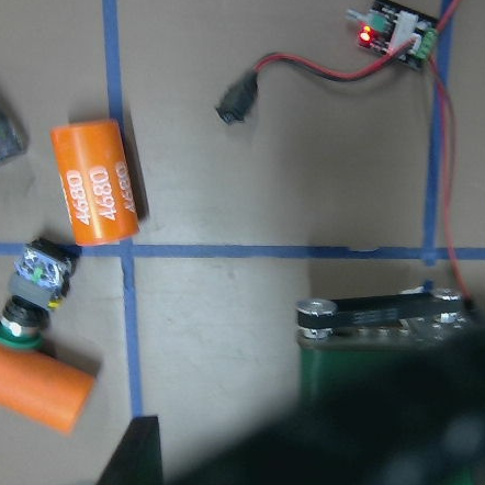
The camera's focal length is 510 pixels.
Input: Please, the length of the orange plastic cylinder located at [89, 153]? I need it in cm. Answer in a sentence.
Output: At full length, the orange plastic cylinder located at [89, 153] measures close to 8.4 centimetres.
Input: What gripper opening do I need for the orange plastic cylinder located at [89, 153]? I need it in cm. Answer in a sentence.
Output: The estimated width of the orange plastic cylinder located at [89, 153] is 4.5 centimetres.
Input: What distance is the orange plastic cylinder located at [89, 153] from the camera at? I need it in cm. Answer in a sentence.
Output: The camera is separated from the orange plastic cylinder located at [89, 153] by 34.9 centimetres.
